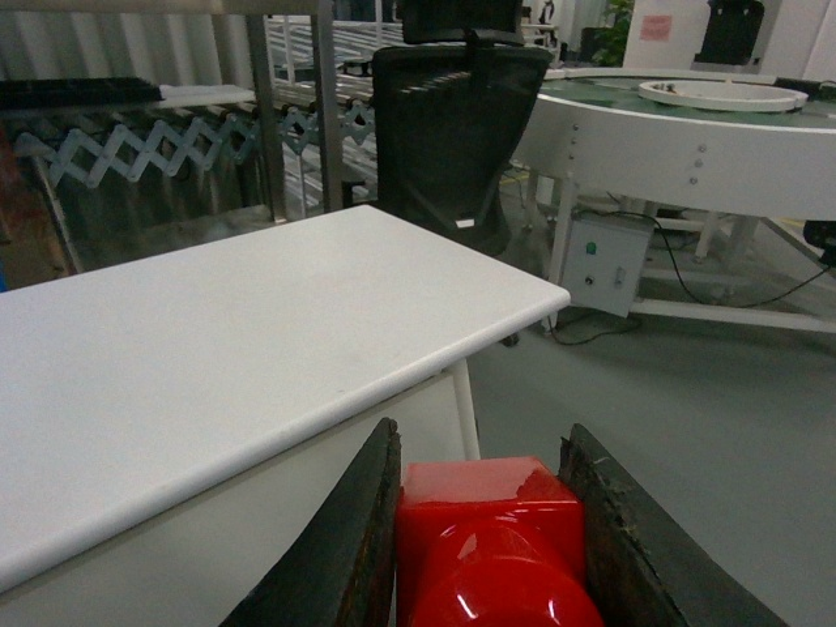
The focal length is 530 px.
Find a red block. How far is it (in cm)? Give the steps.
Position in the image: (487, 524)
Endpoints: (396, 542), (584, 542)
Apparent span = 584 - 396 = 188 px
Real span ≈ 3.0 cm
Distance from the camera = focal length * real span / apparent span = 530 * 3.0 / 188 = 8.5 cm
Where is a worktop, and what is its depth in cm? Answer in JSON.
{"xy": [235, 327], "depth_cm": 63.5}
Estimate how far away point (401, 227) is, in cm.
92.2
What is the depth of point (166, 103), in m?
1.741
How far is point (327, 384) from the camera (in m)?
0.538
